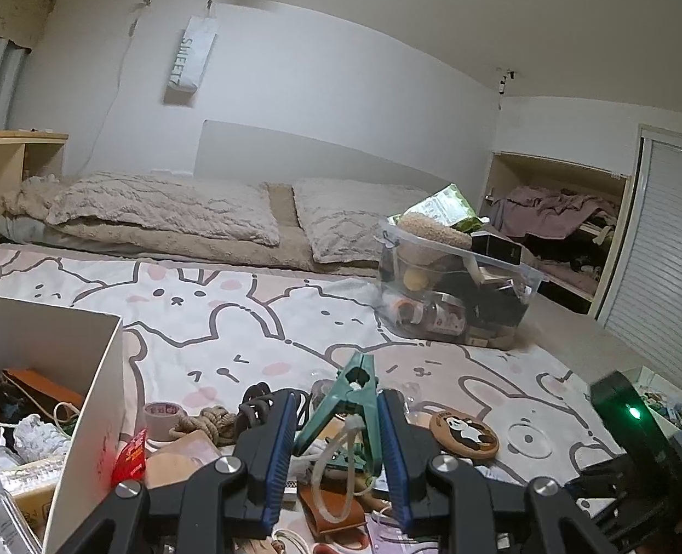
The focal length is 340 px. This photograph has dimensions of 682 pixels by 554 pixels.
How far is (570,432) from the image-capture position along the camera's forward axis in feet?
1.35

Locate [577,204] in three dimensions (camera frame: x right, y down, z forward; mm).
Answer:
(1033, -351, 1193)

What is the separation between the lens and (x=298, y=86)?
1174mm

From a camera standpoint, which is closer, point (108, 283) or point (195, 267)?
point (108, 283)

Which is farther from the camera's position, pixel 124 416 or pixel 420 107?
pixel 420 107

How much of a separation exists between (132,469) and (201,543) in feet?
0.71

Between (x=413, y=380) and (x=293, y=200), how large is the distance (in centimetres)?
83.7

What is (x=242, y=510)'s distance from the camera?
6.2 cm

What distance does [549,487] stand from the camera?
58 millimetres

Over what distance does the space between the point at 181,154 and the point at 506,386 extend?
1.26m

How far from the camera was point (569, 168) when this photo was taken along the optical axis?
121.8cm

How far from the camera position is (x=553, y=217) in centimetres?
126.9

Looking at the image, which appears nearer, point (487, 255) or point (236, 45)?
point (487, 255)

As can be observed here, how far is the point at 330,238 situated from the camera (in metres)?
1.00

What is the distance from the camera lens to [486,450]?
0.33m

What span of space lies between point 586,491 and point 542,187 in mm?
1787

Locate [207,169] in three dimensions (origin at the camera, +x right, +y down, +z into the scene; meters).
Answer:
(-0.499, -0.418, 1.163)
